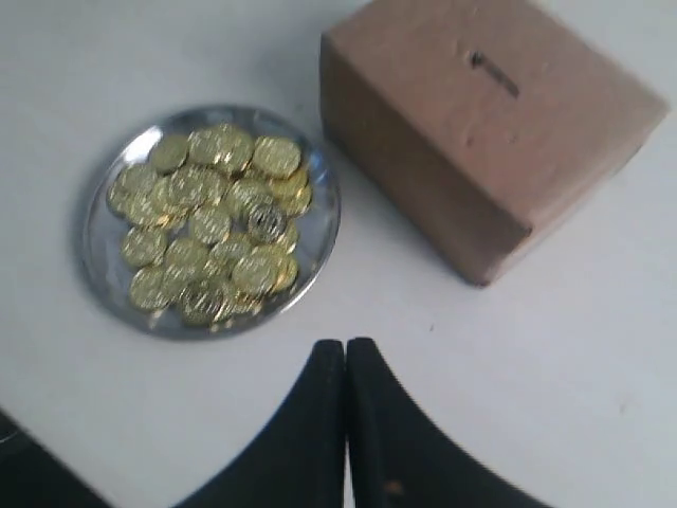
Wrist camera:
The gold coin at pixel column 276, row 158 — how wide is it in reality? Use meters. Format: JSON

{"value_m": 0.038}

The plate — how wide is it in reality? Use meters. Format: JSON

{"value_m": 0.199}

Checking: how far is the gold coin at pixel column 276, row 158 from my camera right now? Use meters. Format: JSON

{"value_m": 0.431}

